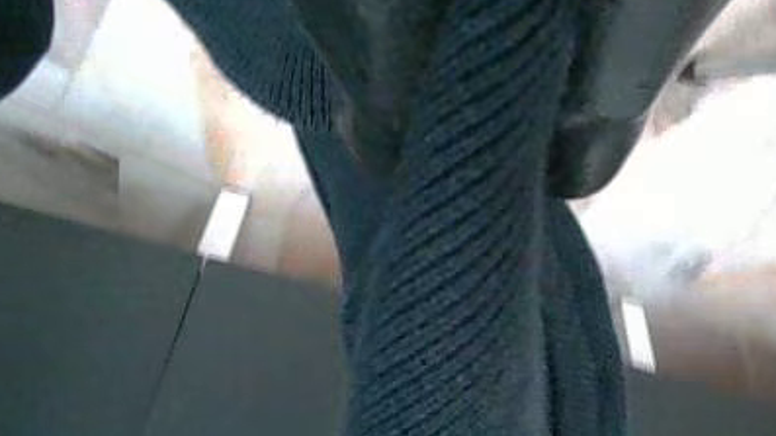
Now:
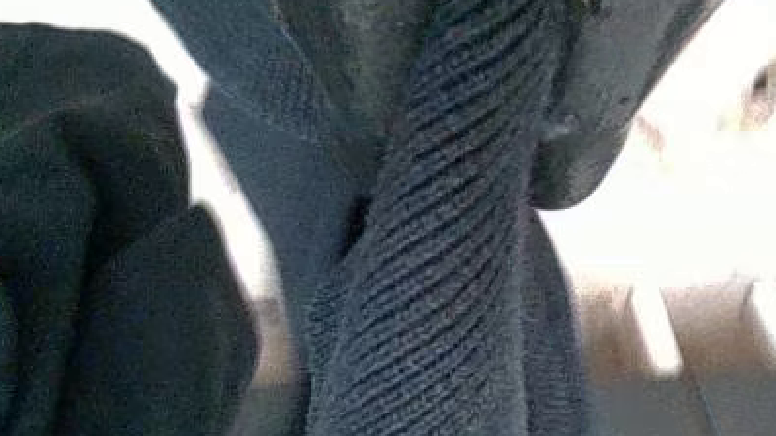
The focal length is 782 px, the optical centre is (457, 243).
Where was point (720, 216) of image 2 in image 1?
[605, 219]
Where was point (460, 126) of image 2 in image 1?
moved
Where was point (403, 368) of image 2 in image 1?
moved
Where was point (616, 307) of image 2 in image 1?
hidden
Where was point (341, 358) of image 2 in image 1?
on the gripper
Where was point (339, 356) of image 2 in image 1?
on the gripper
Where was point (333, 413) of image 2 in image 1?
on the gripper
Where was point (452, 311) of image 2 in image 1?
moved
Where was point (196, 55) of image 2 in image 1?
on the gripper
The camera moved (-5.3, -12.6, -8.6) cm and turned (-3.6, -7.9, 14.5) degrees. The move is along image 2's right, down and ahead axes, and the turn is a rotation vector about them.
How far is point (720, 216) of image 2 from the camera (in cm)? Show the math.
Match in image 1: (605, 219)
Lens distortion: small
With the camera's turn undone = (605, 219) rotated by (3.6, 7.9, -14.5) degrees = (703, 117)
Shift in y = 117 − 216 = -99 px
Pixels from centre = 117 − 243 = -126 px
Depth = (focal length × move down − pixels from centre × move ahead) / shift = (782 × (-12.6) − (-126) × (-8.6)) / (-99) = (-9853.2 − 1083.6) / (-99) = -10936.8 / (-99) = 110.5 cm
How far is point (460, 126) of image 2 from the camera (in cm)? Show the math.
Match in image 1: it moved, so can't triangulate
Depth ≈ 5.7 cm
